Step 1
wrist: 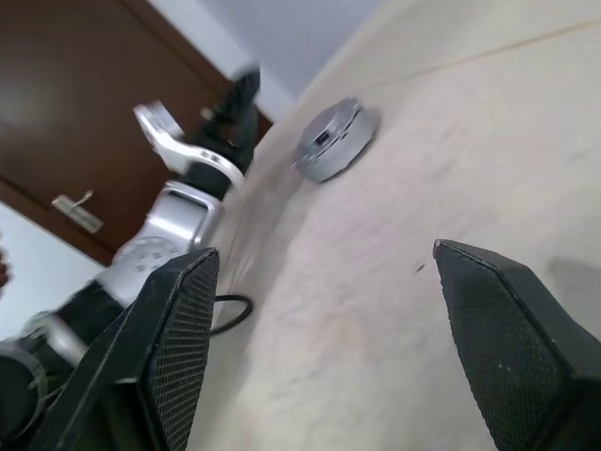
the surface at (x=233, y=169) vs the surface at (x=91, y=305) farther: the surface at (x=233, y=169)
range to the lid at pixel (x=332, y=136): 35.8 centimeters
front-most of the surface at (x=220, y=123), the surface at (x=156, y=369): the surface at (x=156, y=369)
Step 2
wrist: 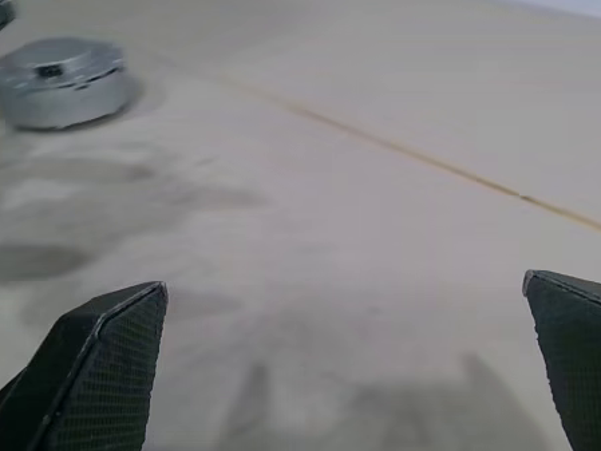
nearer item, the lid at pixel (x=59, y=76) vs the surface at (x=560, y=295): the surface at (x=560, y=295)
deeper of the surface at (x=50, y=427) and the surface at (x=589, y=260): the surface at (x=589, y=260)
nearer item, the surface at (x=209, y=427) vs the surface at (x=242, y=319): the surface at (x=209, y=427)
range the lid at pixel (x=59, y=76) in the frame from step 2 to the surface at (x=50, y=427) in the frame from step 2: 34.0 centimeters
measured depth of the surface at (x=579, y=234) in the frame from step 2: 26.0 centimeters
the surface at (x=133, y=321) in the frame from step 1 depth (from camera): 6.5 centimeters
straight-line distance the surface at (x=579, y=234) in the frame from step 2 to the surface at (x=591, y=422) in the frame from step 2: 20.6 centimeters
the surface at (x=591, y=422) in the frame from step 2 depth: 7.8 centimeters
